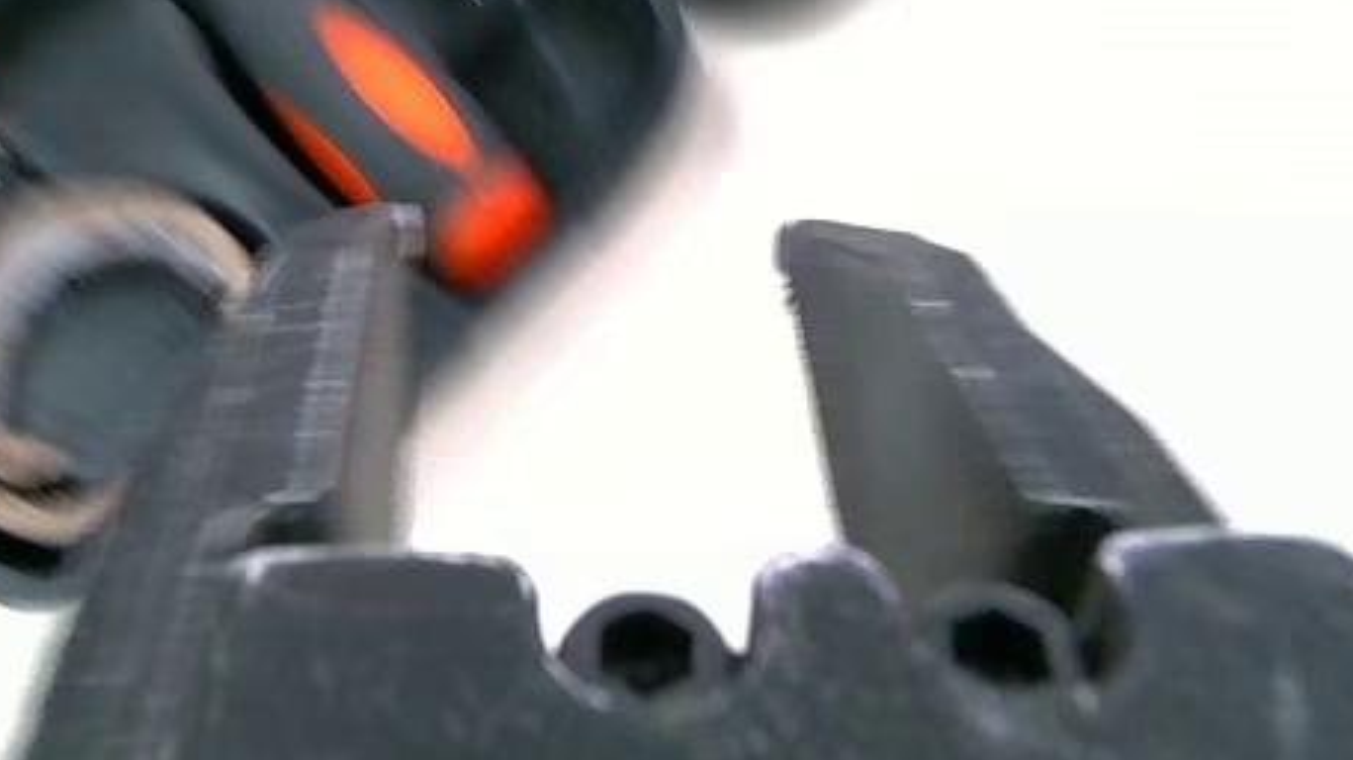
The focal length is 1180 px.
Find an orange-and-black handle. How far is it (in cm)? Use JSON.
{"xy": [363, 102], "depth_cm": 17.8}
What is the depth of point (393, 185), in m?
0.175
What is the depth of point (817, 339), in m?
0.098
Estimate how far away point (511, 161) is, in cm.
17.9
